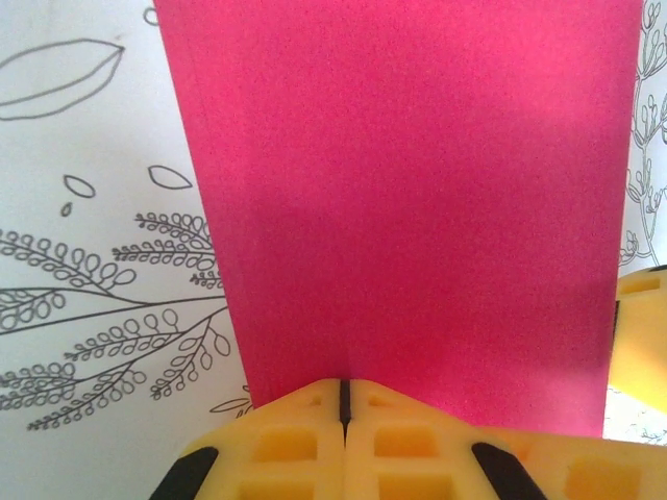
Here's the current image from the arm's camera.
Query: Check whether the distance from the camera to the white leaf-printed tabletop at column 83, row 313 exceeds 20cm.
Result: no
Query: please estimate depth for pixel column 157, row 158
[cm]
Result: 6.7cm, roughly.
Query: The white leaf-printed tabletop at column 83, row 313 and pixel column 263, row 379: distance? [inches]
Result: Close to 1.4in.
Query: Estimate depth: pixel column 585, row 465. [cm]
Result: Roughly 6.6cm.
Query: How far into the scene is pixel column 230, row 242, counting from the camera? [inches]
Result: It's roughly 3.0in from the lens.
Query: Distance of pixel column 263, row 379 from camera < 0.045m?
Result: no
